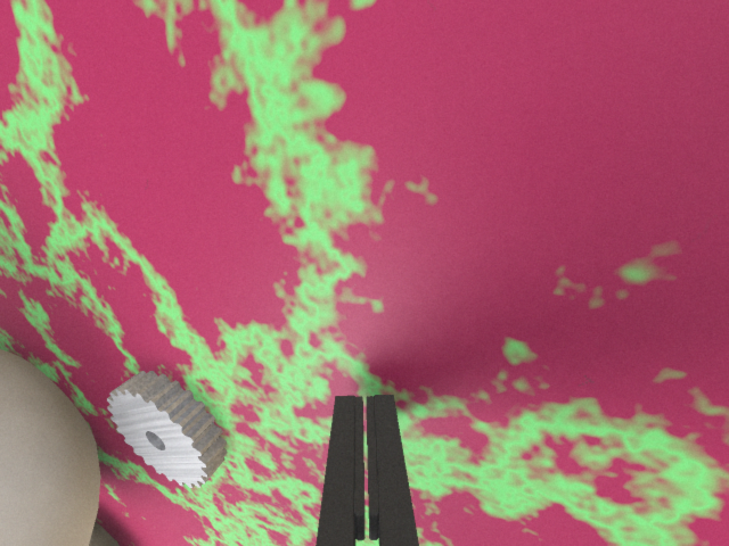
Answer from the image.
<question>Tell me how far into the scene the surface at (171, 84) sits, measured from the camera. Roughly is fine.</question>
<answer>The camera sees the surface at (171, 84) at a depth of 3 in.</answer>
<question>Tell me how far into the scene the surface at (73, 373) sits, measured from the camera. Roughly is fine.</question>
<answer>The camera sees the surface at (73, 373) at a depth of 7 in.</answer>
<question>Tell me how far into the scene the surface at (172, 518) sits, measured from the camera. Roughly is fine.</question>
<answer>The camera sees the surface at (172, 518) at a depth of 9 in.</answer>
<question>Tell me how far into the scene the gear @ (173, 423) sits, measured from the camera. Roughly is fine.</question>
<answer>The camera sees the gear @ (173, 423) at a depth of 5 in.</answer>
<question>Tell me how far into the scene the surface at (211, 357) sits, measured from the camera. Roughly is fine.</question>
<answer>The camera sees the surface at (211, 357) at a depth of 5 in.</answer>
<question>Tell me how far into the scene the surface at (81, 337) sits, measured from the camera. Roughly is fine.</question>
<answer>The camera sees the surface at (81, 337) at a depth of 6 in.</answer>
